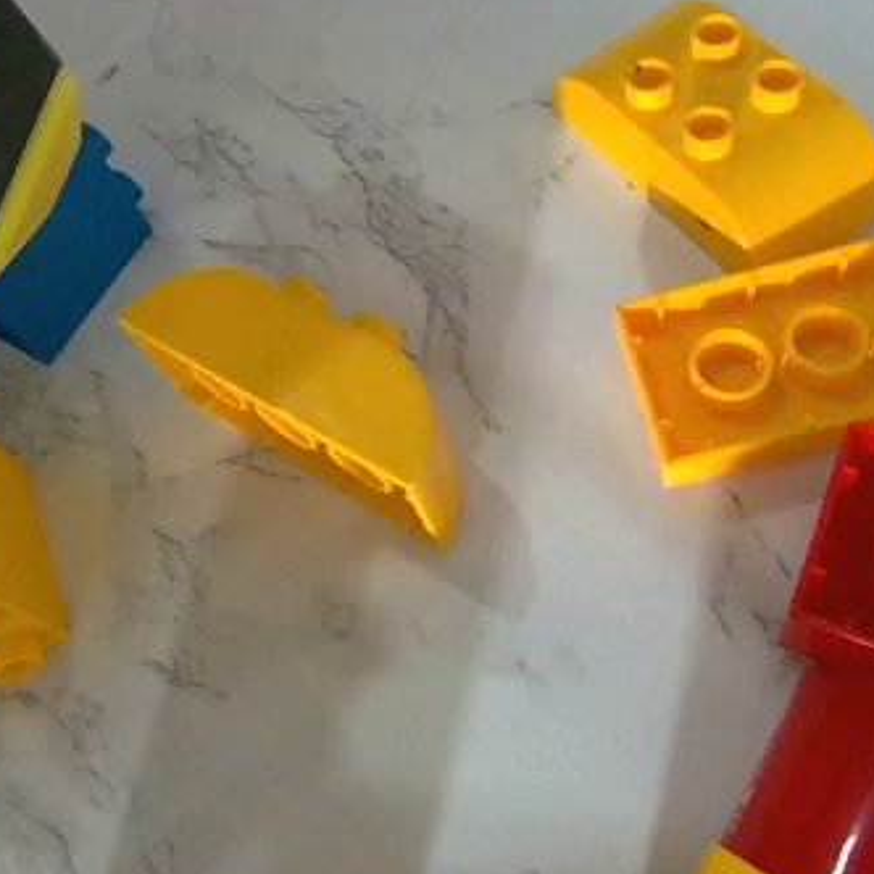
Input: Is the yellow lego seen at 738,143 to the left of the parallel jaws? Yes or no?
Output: No.
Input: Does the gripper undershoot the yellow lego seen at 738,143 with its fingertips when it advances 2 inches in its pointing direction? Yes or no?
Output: Yes.
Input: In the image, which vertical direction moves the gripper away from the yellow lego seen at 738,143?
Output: Down.
